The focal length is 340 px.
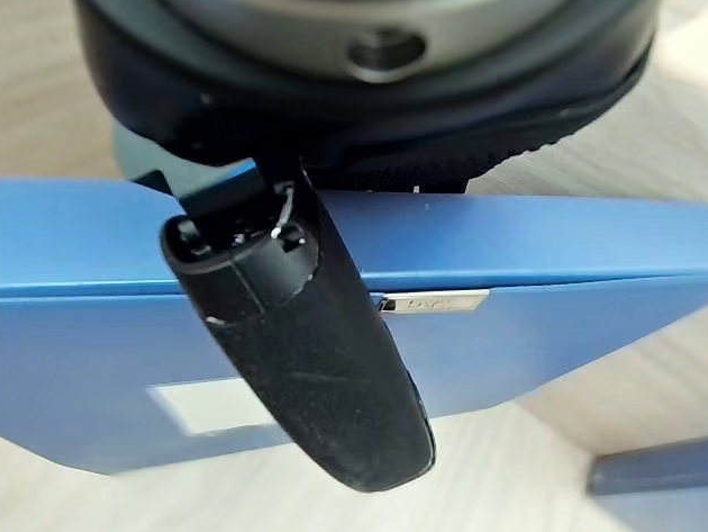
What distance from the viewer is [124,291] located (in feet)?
0.199

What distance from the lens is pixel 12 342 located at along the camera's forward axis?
0.067 metres

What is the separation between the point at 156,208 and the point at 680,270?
12.6 centimetres

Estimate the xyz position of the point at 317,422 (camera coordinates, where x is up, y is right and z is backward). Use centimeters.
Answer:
(-2.8, -0.7, -5.9)

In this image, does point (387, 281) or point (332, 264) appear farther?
point (387, 281)

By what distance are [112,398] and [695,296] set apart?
17.8cm

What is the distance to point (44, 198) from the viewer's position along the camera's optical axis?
0.221ft

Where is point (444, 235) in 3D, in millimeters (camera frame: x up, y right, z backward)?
(7, 22, -82)

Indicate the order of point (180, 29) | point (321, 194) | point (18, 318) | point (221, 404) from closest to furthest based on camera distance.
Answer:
1. point (180, 29)
2. point (18, 318)
3. point (321, 194)
4. point (221, 404)

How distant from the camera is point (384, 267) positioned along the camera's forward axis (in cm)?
7.5

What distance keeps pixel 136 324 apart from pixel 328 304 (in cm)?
4.6

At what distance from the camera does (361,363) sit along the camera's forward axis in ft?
0.182

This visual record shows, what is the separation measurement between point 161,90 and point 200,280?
0.96 inches

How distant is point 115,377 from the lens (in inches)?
3.58

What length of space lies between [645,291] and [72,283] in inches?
5.18

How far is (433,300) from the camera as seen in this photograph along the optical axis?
80 millimetres

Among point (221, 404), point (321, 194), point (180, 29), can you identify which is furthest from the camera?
point (221, 404)

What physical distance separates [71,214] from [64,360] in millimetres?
36

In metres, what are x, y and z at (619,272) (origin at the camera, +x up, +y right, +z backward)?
(-0.002, 0.066, -0.085)

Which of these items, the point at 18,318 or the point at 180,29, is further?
the point at 18,318

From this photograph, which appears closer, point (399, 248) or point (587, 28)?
point (587, 28)

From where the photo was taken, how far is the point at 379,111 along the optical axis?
0.157 ft

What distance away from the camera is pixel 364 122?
0.049 metres
